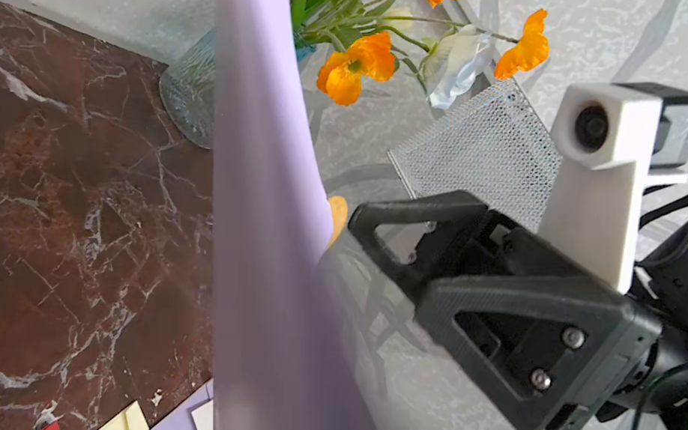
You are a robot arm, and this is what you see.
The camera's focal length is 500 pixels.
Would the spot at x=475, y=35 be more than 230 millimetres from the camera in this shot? yes
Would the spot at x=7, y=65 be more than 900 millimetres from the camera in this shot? no
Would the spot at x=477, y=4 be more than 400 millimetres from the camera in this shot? yes
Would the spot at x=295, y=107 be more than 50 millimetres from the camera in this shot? yes
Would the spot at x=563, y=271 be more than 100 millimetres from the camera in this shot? yes
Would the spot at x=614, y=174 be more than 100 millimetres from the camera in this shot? yes
